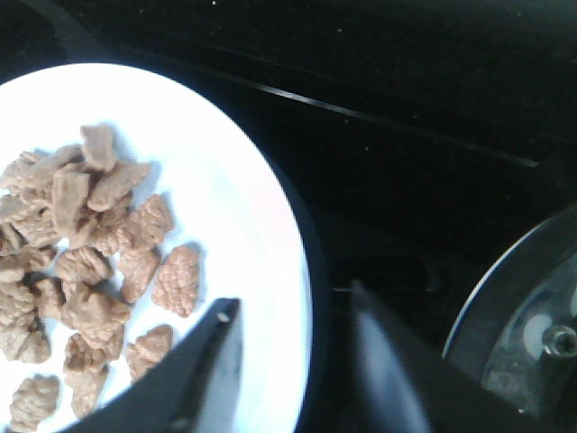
Input: Which image half, left or right, should the arm drop a lid in so it is on the other side from the meat?
Output: right
Input: Would the meat be in the half of this photo touching the neighbouring image if the neighbour went on the left?
Output: yes
